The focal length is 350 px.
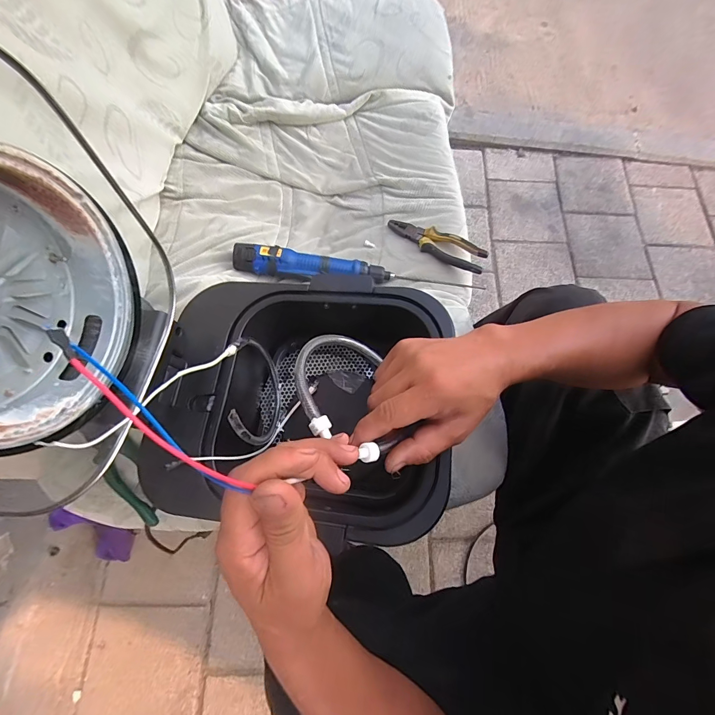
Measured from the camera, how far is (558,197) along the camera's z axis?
117.1 cm

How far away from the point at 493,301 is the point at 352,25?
749mm

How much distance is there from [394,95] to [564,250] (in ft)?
2.33

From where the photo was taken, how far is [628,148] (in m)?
1.23

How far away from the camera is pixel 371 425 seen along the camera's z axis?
0.990 ft

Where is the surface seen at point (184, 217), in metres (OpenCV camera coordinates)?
(-0.319, -0.258, 0.653)

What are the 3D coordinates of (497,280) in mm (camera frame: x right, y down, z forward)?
(434, -240, 1097)

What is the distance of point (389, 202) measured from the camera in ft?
2.31

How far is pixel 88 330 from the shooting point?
30.6cm

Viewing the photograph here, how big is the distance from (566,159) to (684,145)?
0.47 meters

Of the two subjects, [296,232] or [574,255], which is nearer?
[296,232]

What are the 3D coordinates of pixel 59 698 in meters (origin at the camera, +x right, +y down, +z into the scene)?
(-0.603, 0.691, 0.717)

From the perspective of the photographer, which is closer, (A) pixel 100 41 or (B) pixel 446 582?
(A) pixel 100 41

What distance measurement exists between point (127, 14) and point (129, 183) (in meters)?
0.27

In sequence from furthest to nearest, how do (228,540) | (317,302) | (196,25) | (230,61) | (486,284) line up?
(486,284) → (230,61) → (196,25) → (317,302) → (228,540)

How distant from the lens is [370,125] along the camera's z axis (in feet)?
2.45

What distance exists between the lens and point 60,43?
0.47 metres

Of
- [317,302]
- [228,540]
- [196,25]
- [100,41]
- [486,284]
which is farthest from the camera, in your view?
[486,284]

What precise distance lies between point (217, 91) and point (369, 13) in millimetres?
375

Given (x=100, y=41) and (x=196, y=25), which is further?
(x=196, y=25)

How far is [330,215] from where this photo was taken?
2.387ft

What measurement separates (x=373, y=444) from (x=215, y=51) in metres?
0.87

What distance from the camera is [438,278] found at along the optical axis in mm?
648
